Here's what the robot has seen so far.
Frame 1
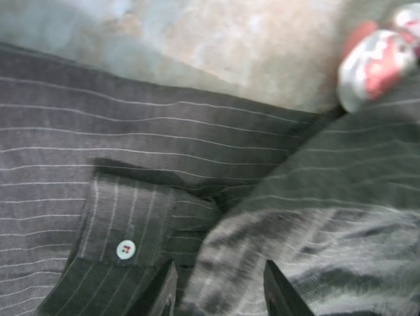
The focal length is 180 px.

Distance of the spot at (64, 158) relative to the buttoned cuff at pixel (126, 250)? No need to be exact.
3 in
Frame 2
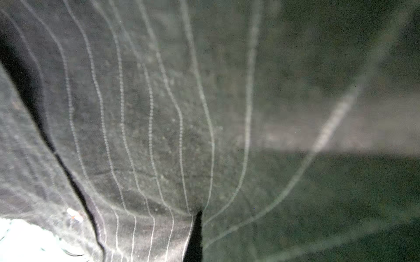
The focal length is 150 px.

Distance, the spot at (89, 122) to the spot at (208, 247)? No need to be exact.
4 in
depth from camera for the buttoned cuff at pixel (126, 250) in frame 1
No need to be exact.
5 in
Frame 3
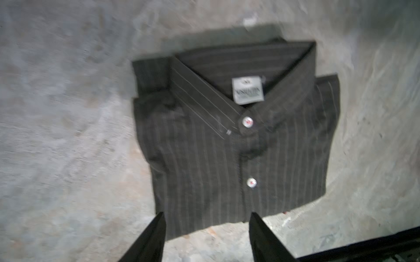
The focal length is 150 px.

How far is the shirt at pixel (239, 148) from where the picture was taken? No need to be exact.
8 in
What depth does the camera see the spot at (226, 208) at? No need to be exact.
8 in
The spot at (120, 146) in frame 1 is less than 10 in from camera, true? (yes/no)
yes
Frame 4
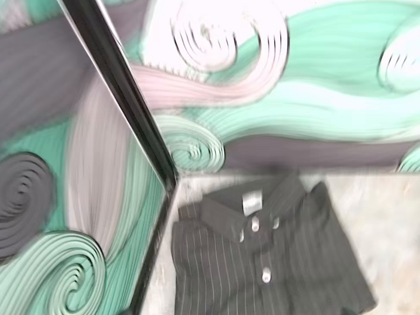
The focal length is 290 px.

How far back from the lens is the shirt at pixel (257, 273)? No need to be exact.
16 in
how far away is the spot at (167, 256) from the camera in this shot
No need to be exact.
20 in
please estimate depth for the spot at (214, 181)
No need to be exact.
23 in
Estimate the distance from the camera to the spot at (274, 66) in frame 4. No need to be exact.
17 in
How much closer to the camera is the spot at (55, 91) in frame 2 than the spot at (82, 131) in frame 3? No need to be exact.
5 in
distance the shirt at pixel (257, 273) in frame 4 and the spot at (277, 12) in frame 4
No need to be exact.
13 in
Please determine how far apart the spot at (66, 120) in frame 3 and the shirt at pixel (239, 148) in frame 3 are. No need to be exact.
9 in
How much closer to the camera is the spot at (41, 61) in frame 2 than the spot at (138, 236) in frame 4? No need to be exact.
18 in
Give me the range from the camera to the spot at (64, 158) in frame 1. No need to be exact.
4 in
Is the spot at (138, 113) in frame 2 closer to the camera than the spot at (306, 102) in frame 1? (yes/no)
yes
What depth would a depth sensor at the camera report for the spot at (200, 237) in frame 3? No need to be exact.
10 in
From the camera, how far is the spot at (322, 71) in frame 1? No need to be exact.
5 in
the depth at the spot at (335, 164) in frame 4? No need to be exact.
21 in
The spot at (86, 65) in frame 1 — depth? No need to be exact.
4 in
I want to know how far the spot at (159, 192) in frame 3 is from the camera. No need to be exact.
8 in
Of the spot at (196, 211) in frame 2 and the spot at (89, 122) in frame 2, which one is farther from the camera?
the spot at (196, 211) in frame 2
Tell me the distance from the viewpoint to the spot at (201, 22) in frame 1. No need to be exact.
4 in
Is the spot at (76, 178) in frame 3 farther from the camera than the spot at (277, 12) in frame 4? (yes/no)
no
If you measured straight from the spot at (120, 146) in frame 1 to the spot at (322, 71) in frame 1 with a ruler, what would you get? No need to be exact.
6 in
